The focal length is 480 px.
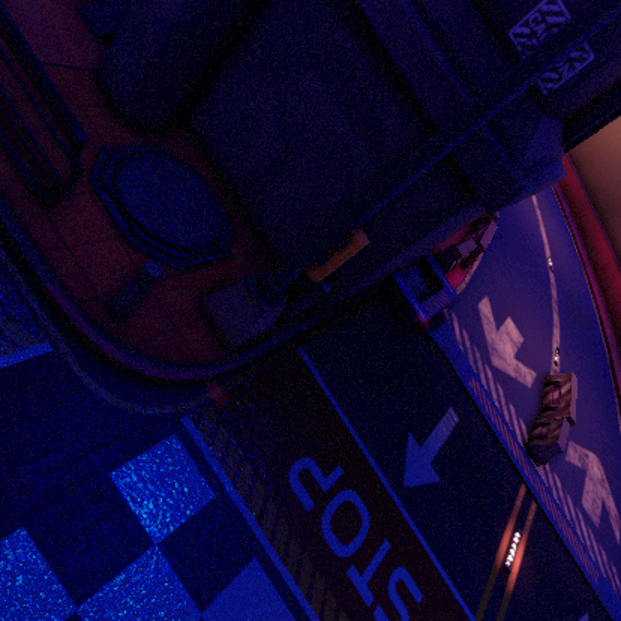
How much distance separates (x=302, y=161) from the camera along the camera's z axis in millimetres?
7637

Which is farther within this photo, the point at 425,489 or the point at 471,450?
the point at 471,450

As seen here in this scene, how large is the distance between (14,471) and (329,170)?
218 inches

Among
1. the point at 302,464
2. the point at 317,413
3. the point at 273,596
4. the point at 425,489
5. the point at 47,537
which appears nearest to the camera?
the point at 47,537

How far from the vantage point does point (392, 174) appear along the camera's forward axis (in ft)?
17.0

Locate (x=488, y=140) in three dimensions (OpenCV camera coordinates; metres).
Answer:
(2.14, -2.00, 5.84)

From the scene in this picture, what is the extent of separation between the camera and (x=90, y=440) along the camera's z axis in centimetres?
519

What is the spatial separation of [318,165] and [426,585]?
6.86 meters

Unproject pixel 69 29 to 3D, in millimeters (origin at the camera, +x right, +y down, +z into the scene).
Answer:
(-3635, -4219, 7915)

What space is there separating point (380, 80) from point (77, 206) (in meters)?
4.26

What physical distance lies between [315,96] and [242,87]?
1.37 meters

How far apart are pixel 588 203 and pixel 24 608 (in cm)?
3675

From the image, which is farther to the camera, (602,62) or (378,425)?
(378,425)

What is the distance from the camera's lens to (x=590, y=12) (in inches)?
155

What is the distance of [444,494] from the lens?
28.8ft

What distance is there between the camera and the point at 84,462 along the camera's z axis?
5036mm

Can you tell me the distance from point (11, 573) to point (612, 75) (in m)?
8.97

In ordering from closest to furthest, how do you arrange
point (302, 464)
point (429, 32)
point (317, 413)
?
point (429, 32) < point (302, 464) < point (317, 413)

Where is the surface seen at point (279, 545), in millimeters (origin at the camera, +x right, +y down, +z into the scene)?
(-392, 3064, 6002)

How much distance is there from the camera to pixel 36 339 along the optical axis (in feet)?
17.6

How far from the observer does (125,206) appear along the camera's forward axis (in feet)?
22.0

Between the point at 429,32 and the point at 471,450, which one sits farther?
the point at 471,450

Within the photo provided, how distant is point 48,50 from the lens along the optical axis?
7.40m
